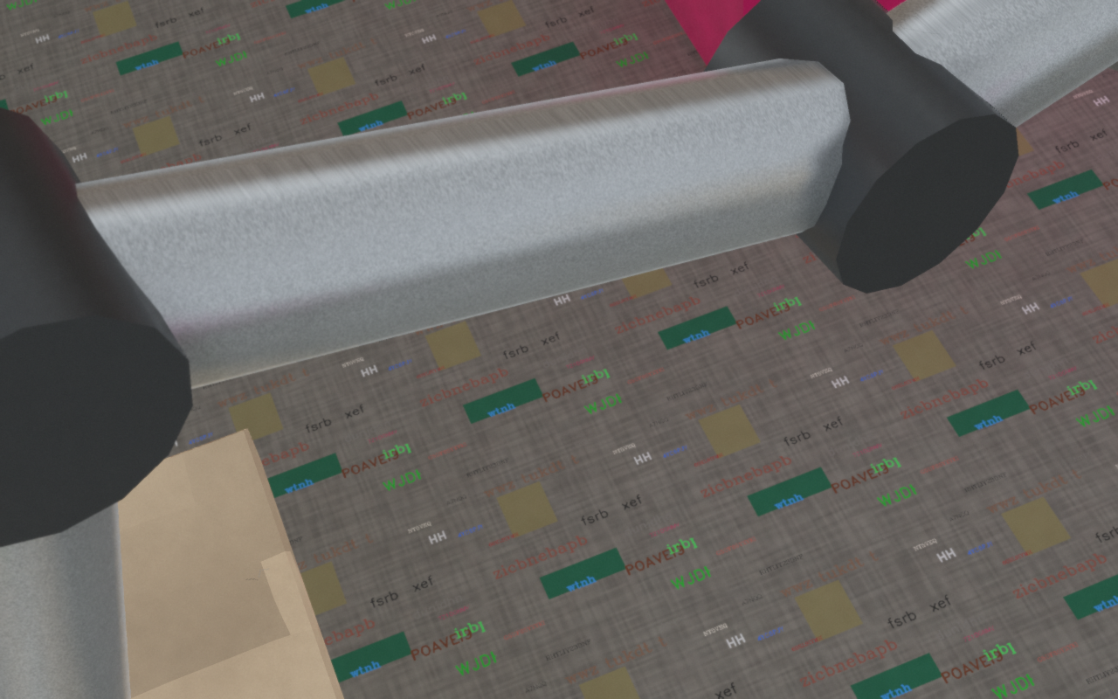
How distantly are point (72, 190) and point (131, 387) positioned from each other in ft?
0.129

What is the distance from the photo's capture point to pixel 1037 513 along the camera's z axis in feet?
5.046

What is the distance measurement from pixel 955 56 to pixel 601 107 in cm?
9.5

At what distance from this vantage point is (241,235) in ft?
1.034

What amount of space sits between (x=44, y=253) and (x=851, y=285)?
205 millimetres

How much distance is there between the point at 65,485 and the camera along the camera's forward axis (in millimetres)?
304

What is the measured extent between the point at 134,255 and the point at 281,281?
0.092ft

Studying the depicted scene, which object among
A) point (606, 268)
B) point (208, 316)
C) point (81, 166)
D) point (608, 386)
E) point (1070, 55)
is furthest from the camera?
point (81, 166)

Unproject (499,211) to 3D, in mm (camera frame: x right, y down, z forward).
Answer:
(-12, -27, 346)

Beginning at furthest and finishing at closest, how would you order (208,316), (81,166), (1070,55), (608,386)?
(81,166), (608,386), (1070,55), (208,316)

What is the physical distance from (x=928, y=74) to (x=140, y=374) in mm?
204

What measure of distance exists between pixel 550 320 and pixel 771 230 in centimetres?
130.8

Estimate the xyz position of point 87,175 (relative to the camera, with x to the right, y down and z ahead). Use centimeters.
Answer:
(-50.7, -18.8, 187.2)

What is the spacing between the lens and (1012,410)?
63.08 inches

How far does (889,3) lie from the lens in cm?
177.6

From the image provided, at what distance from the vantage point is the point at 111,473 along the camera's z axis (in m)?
0.309

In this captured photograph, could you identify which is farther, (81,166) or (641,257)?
(81,166)

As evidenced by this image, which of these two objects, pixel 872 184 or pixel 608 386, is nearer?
pixel 872 184

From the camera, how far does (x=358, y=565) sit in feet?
5.135

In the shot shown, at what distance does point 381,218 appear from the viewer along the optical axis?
0.330 metres

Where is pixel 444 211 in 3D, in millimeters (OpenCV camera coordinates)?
(-22, -27, 338)

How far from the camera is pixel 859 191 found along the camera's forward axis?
15.60 inches
